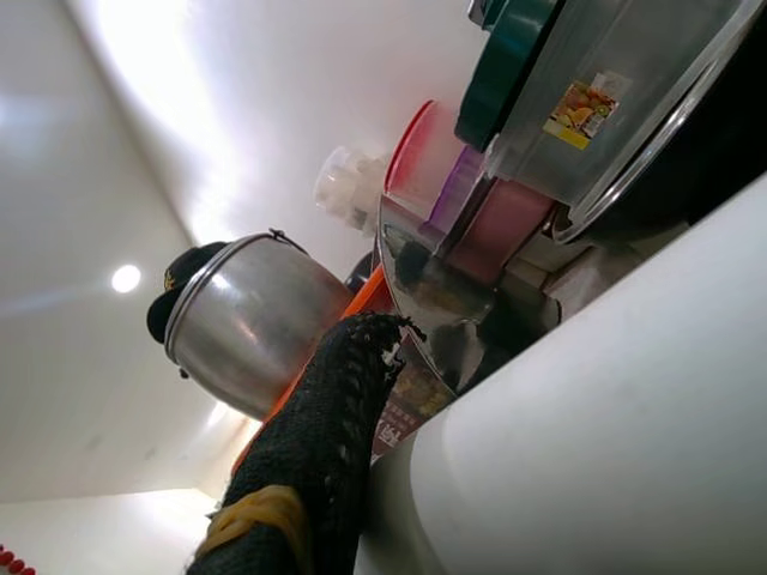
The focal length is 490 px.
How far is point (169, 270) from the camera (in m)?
0.844
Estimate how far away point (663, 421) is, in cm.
9.3
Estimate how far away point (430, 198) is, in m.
0.934
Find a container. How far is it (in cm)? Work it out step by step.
Location: (252, 316)
Edges: (201, 384), (301, 250)
Span in pixels = √((301 - 201)² + (384 - 250)²) = 167 px
Real span ≈ 26.9 cm
Depth = focal length × real span / span in pixels = 490 × 26.9 / 167 = 78.9 cm
